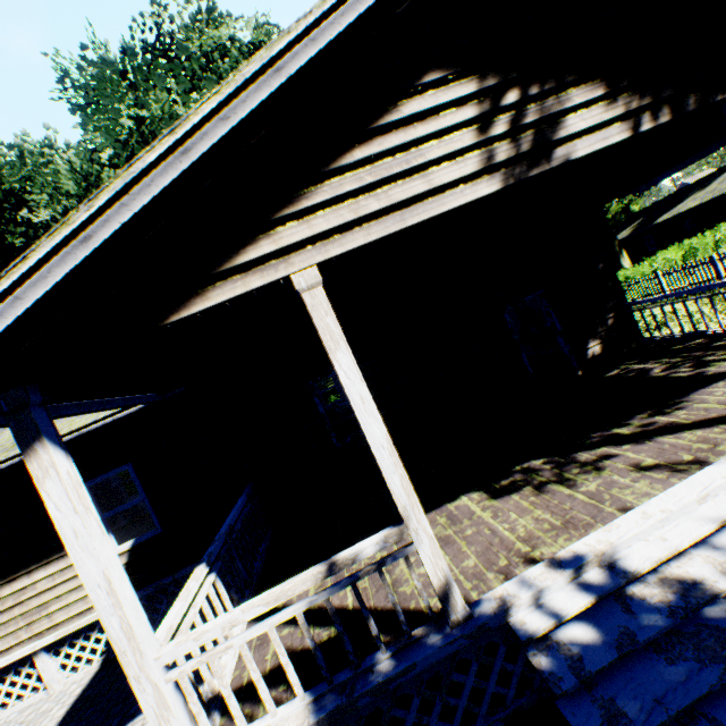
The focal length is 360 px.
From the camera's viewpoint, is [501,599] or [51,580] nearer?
[501,599]

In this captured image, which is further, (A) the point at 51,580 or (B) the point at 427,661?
(A) the point at 51,580

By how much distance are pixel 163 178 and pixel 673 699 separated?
16.5 feet

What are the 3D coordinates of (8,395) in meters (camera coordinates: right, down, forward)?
(-2.75, 0.25, 2.82)

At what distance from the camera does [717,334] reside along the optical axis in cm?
739

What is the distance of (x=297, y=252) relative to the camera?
10.4 ft

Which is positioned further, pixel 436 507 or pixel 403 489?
pixel 436 507

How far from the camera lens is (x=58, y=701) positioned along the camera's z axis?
684cm

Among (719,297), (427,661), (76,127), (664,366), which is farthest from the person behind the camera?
(76,127)

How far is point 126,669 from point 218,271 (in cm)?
328

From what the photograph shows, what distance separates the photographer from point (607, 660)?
2709 mm

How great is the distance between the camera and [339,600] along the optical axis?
4.43 m

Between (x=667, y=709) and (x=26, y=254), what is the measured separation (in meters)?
5.20

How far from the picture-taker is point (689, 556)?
324 centimetres

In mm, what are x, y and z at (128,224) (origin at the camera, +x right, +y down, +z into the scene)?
(-1641, -973, 2543)

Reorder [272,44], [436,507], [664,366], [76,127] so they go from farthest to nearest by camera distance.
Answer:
[76,127]
[664,366]
[436,507]
[272,44]

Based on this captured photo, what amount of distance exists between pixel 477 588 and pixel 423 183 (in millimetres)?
3983

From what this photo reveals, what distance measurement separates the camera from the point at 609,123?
3.60 metres

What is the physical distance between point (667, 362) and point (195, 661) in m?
8.89

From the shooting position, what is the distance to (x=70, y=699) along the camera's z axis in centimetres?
673

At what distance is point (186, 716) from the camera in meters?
3.03

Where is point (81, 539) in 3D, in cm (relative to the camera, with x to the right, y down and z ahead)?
(-223, 139, 287)

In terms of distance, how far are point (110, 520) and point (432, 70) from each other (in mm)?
20503
